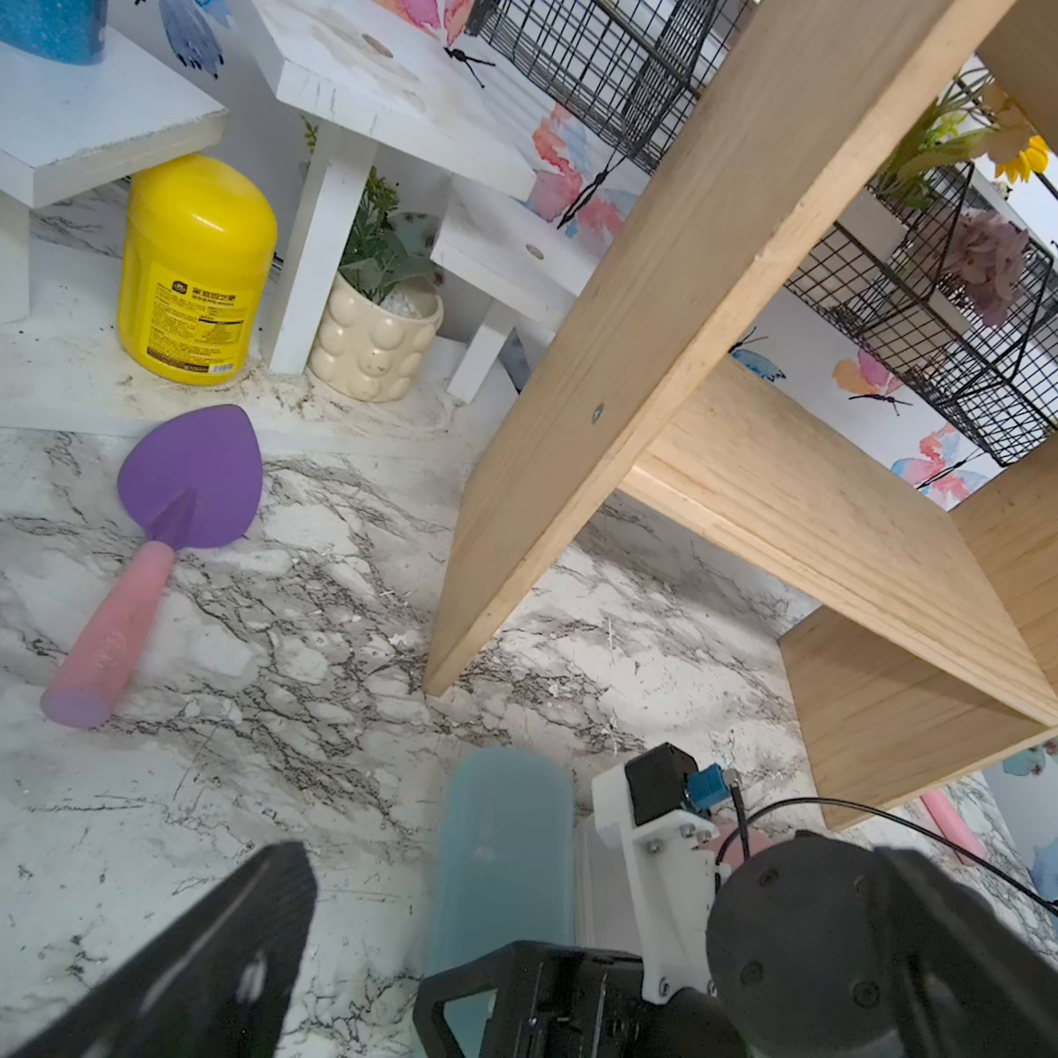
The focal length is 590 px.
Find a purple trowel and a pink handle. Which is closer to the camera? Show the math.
Purple trowel: pixel (188, 487), depth: about 35.8 cm
Pink handle: pixel (88, 685), depth: about 25.8 cm
Depths: 25.8 < 35.8
Answer: pink handle
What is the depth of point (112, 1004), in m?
0.063
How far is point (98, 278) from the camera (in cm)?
39.2
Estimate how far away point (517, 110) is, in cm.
49.4
